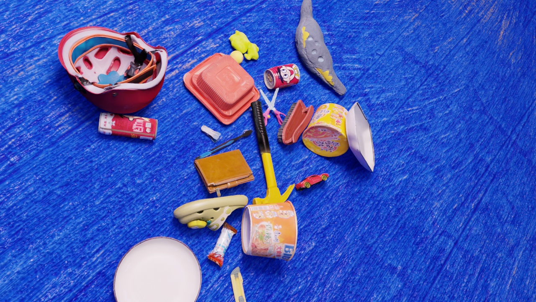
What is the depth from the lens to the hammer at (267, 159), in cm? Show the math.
Opposite edges: (259, 101), (261, 203)
Physical size across the view ≈ 28.7 cm
Size in the image = √((261 − 259)² + (203 − 101)²) = 102 px
Focal length ≈ 380 px
Depth = focal length × physical size / size in the image = 380 × 28.7 / 102 = 106.9 cm
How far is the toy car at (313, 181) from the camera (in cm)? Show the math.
Opposite edges: (295, 188), (327, 173)
Physical size across the view ≈ 10.2 cm
Size in the image = √((327 − 295)² + (188 − 173)²) = 35 px
Depth = focal length × physical size / size in the image = 380 × 10.2 / 35 = 110.7 cm
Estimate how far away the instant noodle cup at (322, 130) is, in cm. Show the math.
Opposite edges: (327, 103), (327, 157)
Physical size across the view ≈ 16.0 cm
Size in the image = 157 − 103 = 54 px
Depth = focal length × physical size / size in the image = 380 × 16.0 / 54 = 112.6 cm
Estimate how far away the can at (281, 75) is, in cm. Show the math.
Opposite edges: (263, 80), (299, 73)
Physical size across the view ≈ 11.1 cm
Size in the image = √((299 − 263)² + (80 − 73)²) = 37 px
Depth = focal length × physical size / size in the image = 380 × 11.1 / 37 = 114.0 cm
